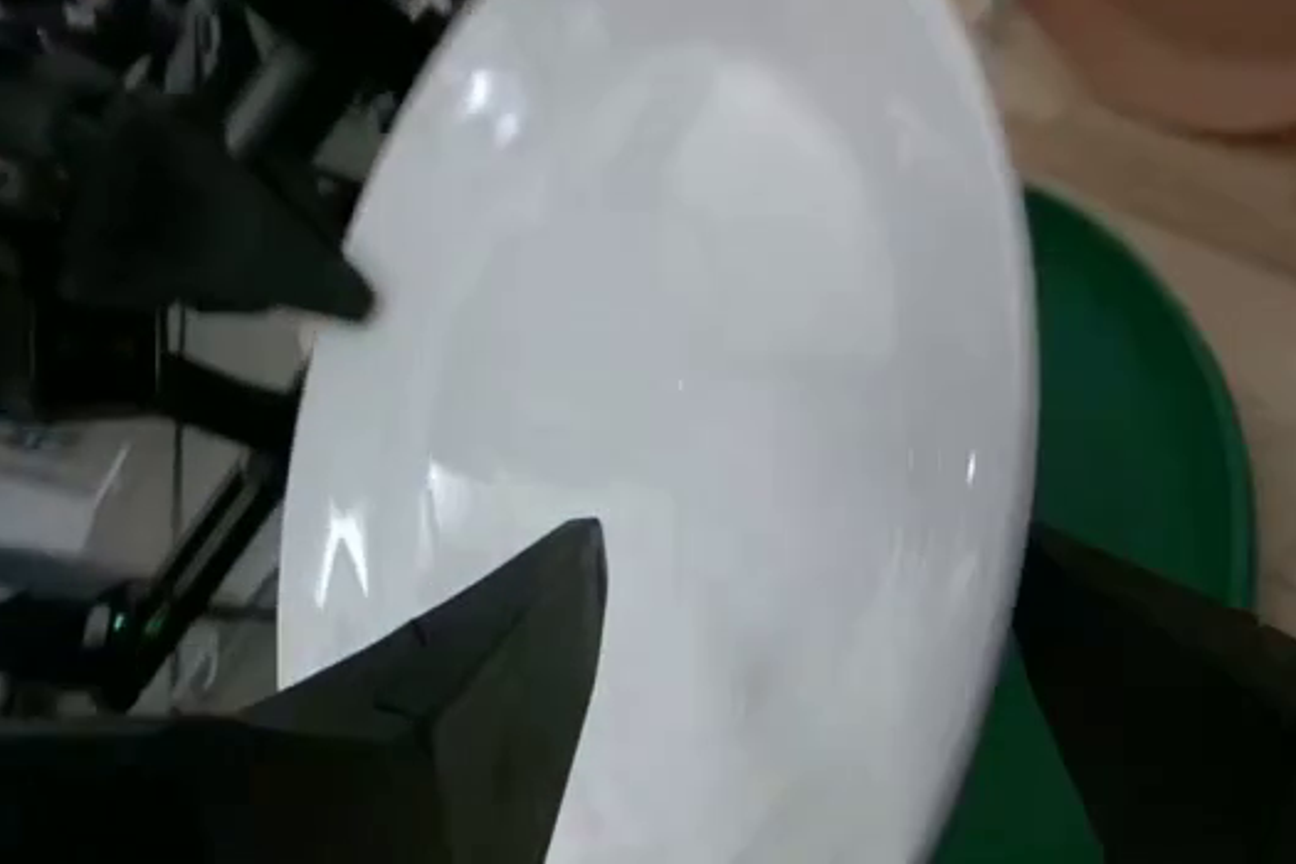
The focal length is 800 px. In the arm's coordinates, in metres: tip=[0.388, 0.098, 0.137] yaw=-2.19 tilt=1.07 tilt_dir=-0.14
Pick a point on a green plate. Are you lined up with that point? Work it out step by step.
Green plate: pixel (1141, 465)
Spot straight below the gripper: (1127, 707)
Error right in the image ~ 0.019 m
Error up in the image ~ 0.061 m
Image right, in the arm's axes = (cos(yaw), sin(yaw)) = (cos(-2.19), sin(-2.19)) = (-0.580, -0.814)
Image up, in the arm's axes = (-sin(yaw), cos(yaw)) = (0.814, -0.580)
Move = error right * image right + error up * image up = 0.019 * (-0.580, -0.814) + 0.061 * (0.814, -0.580) = (0.039, -0.051) m
Goal = tip + move = (0.388, 0.098) + (0.039, -0.051) = (0.427, 0.047) m
Length of the move = sqrt(0.039**2 + (-0.051)**2) = 0.064 m
Lined up (within 0.02 m)? 0.064 >= 0.02, so no
